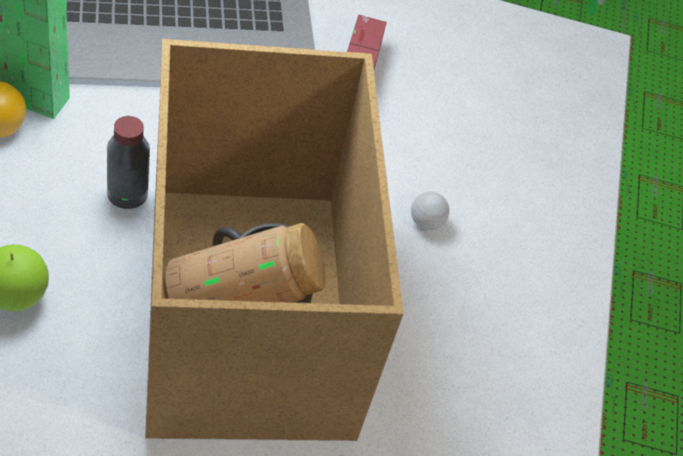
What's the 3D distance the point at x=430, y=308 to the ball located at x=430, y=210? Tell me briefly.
The distance is about 0.11 meters.
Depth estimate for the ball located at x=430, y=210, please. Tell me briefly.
1.22 meters, roughly.
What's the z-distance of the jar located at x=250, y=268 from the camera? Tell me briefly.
It's roughly 0.97 meters from the lens.
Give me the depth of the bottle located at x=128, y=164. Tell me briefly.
Close to 1.14 meters.
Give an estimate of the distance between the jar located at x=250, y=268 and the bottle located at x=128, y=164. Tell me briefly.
I get 0.24 meters.
